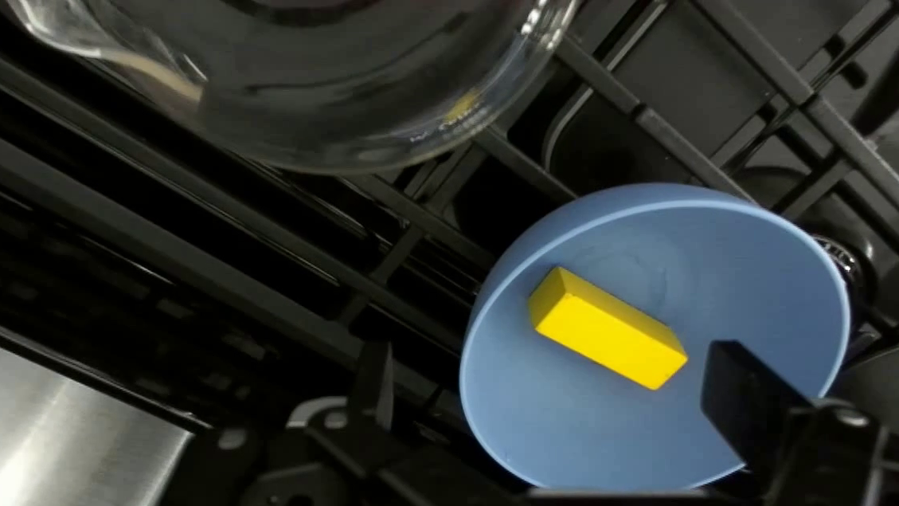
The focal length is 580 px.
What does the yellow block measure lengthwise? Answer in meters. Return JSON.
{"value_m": 0.087}
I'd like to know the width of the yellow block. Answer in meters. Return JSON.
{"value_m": 0.035}
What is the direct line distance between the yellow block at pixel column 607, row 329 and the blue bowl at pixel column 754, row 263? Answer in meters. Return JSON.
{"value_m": 0.073}
